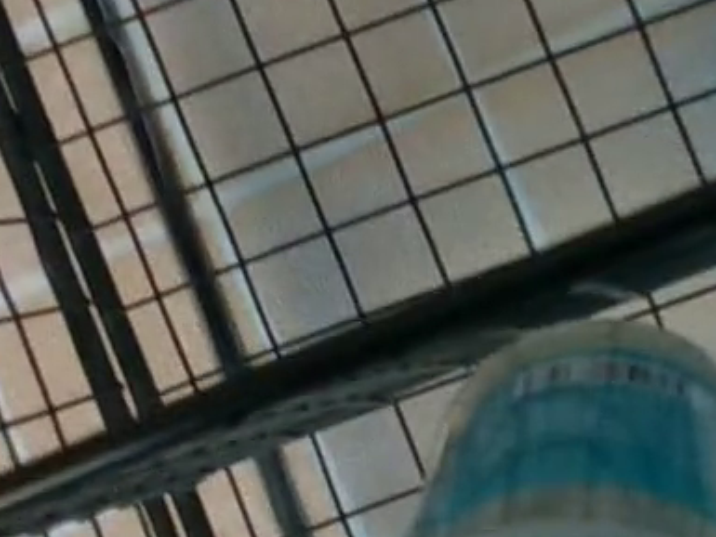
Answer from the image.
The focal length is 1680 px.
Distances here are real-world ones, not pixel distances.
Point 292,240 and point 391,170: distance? Just about 0.021 m.
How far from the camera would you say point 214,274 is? Around 0.288 m.
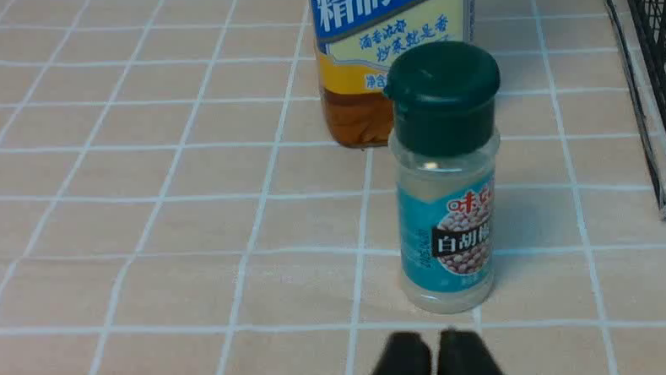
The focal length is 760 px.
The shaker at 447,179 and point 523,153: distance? Just about 0.131 m.
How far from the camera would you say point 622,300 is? Around 0.293 m.
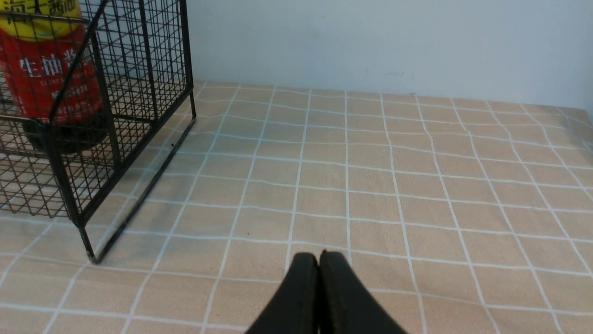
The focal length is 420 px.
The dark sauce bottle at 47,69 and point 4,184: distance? Just about 0.142 m.
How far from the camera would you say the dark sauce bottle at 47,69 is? Around 0.304 m.
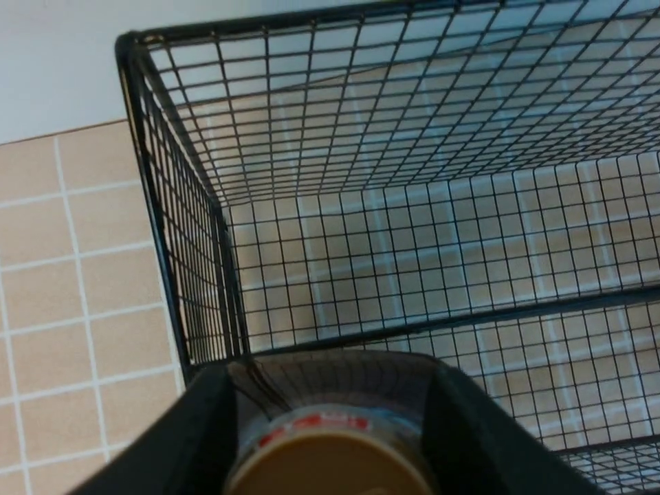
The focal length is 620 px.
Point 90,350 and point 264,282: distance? Just about 0.117 m.
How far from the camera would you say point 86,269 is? Around 0.395 m.
